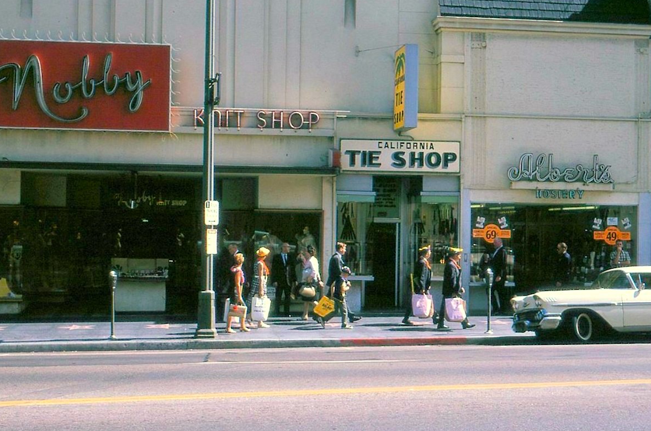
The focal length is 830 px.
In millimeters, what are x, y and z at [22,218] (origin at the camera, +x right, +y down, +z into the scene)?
(-7541, 76, 20626)

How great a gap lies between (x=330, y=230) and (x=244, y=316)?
14.5 ft

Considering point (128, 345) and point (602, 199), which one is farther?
point (602, 199)

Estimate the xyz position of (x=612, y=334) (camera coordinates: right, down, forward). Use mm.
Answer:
(5731, 2375, 16414)

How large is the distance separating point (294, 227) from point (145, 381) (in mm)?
10614

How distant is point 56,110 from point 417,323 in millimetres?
9955

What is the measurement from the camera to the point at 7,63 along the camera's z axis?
775 inches

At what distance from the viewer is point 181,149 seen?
20406 mm

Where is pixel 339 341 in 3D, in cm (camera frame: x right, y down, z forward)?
(27, 248, 1624)

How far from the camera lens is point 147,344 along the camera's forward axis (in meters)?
15.8

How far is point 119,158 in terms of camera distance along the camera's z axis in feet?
66.5

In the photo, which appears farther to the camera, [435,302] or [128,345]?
[435,302]

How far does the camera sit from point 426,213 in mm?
21849

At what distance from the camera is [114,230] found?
23374mm

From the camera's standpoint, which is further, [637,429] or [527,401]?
[527,401]

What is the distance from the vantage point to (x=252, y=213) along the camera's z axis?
70.3 ft

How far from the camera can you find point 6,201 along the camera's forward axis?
20177 millimetres

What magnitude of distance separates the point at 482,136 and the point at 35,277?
12841 millimetres

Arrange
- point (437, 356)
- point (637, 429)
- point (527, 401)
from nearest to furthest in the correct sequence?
point (637, 429)
point (527, 401)
point (437, 356)

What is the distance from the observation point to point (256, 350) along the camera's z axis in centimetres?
1553

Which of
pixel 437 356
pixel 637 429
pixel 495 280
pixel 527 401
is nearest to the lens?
pixel 637 429

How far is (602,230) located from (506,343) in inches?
274

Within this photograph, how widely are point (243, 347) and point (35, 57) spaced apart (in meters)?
9.04
